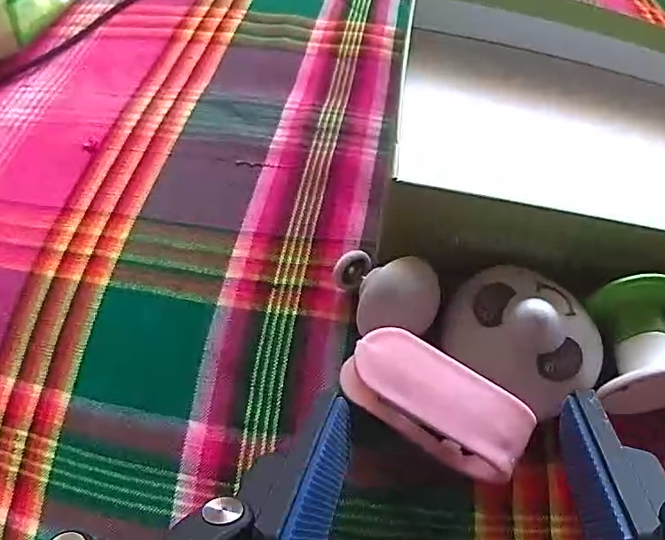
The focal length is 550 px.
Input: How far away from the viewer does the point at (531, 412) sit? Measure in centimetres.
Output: 12.0 cm, roughly.
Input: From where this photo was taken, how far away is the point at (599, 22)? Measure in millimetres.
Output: That's 222 mm.
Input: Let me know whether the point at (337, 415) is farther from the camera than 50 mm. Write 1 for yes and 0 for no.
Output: 1
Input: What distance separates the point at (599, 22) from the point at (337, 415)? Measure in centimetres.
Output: 22.5 cm
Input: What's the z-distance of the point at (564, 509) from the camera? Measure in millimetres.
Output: Depth: 126 mm.
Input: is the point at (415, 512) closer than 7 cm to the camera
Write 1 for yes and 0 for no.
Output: 0
